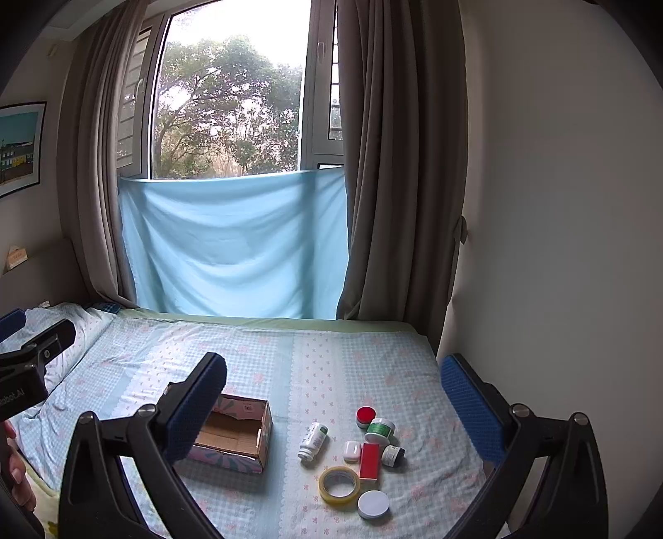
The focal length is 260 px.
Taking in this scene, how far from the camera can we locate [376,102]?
0.717 metres

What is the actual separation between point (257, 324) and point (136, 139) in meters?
1.218

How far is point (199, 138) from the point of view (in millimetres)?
982

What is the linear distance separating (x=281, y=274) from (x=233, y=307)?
1.088 feet

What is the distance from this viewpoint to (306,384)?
2.536 ft

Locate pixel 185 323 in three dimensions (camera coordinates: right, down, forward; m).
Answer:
(-0.658, 0.176, 1.003)

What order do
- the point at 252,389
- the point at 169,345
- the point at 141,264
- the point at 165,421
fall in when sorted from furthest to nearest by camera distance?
the point at 141,264, the point at 169,345, the point at 252,389, the point at 165,421

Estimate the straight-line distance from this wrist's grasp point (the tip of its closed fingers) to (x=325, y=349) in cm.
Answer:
82.8

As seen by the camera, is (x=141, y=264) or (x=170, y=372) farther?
(x=141, y=264)

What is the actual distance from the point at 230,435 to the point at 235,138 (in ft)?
3.950

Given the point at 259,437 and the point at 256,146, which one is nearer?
the point at 259,437

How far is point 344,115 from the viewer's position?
2.681 feet

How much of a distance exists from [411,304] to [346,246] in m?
0.407

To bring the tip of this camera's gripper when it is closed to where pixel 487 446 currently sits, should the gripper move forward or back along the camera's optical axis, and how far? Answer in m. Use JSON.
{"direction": "back", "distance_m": 0.065}

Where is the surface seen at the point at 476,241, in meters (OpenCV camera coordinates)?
(0.555, -0.164, 0.855)

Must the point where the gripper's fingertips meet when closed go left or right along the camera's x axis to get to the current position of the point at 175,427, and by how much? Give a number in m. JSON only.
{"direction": "left", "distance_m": 0.053}

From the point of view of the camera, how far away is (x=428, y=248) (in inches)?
39.61

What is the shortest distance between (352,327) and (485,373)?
1.888 feet

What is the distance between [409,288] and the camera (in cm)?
109.7

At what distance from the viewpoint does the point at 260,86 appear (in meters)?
0.897

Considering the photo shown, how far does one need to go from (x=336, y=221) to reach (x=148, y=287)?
3.938 ft

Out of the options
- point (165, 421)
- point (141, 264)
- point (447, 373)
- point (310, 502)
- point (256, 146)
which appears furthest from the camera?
point (141, 264)

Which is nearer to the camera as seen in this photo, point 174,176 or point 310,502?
point 310,502

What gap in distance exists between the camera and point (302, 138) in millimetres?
1002

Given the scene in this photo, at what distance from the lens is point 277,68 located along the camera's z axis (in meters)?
0.857

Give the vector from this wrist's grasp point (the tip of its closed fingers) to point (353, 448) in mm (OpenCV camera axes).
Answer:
(55, 386, 426)

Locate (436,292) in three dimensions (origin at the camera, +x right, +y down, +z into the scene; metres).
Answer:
(0.453, 0.038, 1.040)
